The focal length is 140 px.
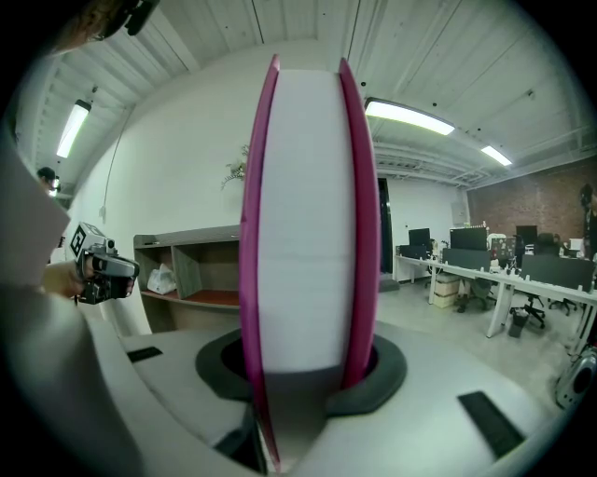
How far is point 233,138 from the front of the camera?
526mm

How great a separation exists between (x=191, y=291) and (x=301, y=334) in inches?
24.97

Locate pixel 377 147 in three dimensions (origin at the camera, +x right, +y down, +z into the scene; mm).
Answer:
(1337, -1589, 2007)

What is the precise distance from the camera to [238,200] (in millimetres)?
528

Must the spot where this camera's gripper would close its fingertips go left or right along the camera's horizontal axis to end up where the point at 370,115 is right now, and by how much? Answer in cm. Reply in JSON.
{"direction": "right", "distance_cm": 89.7}

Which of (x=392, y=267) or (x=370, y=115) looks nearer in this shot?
(x=370, y=115)

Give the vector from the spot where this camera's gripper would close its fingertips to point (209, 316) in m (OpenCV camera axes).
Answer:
(-0.406, 0.299, 0.425)

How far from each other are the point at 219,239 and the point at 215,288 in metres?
0.28

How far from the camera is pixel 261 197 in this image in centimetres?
5.0

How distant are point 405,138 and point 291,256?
2964 millimetres

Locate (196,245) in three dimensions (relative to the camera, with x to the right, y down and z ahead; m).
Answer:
(-0.445, 0.027, 0.527)

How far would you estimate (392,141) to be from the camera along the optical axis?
186.3cm

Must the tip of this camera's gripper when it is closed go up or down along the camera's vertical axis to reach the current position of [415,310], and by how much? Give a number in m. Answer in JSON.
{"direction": "down", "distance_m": 1.115}

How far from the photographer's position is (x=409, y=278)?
9.046 feet

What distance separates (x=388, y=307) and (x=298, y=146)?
2.77 m

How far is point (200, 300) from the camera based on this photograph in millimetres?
425

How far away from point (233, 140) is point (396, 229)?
134.43 inches

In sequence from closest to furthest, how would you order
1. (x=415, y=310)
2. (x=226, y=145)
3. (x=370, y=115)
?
(x=226, y=145), (x=370, y=115), (x=415, y=310)

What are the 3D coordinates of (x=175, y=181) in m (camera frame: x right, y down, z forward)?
(-0.620, -0.291, 0.540)

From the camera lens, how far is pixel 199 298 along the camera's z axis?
1.447ft

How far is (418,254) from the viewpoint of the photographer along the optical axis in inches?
85.56

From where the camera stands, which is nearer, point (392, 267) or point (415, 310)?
point (415, 310)

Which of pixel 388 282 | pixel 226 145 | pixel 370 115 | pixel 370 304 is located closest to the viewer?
pixel 370 304

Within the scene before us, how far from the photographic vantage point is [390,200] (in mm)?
2865

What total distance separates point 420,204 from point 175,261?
4.28 m

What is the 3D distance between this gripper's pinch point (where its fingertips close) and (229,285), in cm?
52.8
